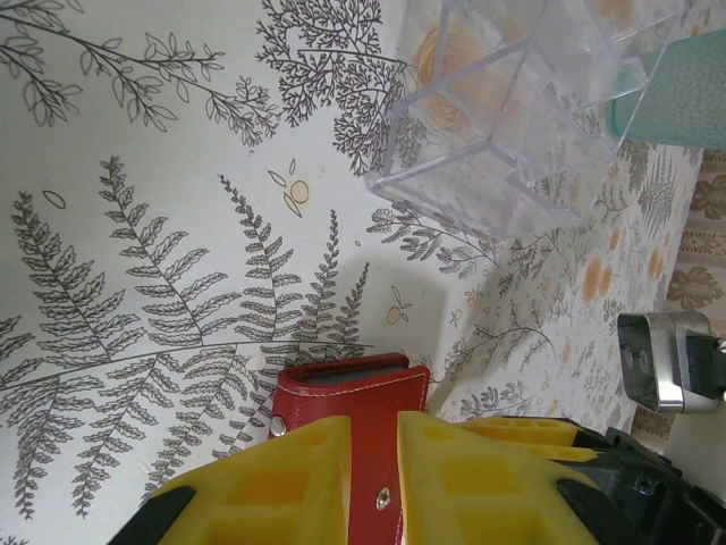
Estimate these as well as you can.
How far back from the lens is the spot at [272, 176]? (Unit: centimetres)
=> 13.7 cm.
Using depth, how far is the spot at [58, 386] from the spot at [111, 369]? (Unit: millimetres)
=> 12 mm.
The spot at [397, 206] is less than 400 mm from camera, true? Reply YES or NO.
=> YES.
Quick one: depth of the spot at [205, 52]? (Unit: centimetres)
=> 11.6 cm.
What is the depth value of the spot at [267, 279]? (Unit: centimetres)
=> 14.3 cm.
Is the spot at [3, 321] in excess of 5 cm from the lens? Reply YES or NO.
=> YES.
